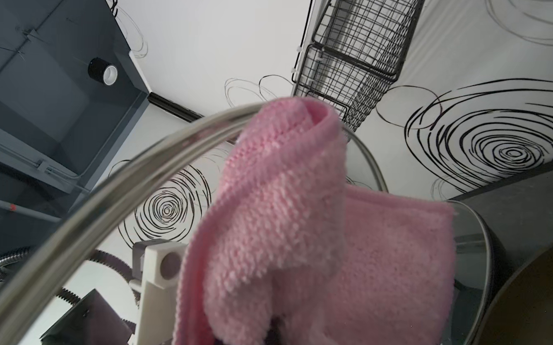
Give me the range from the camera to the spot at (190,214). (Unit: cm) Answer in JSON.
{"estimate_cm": 89}

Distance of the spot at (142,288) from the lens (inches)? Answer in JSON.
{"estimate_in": 9}

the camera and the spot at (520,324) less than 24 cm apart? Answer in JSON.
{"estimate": false}

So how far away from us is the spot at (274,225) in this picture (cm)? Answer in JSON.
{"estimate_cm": 8}

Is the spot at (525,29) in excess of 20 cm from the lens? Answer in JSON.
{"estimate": true}

